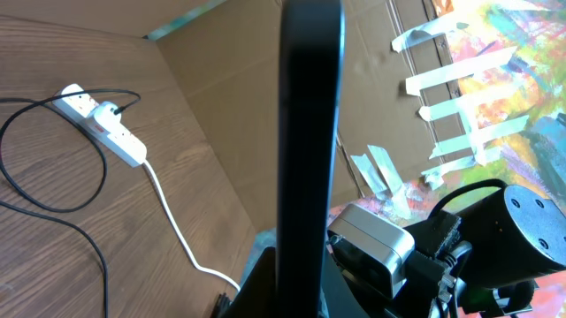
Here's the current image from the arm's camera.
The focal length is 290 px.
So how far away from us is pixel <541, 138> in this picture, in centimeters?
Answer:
Around 97.3 centimeters.
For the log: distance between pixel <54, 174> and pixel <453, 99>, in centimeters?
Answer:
About 108.5 centimeters.
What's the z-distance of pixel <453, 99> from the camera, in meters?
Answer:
Looks like 0.951 meters.
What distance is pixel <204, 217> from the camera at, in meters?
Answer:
I'd say 0.849 meters.
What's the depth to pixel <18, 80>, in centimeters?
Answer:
I'd say 48.2 centimeters.
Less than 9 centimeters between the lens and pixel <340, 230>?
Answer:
no
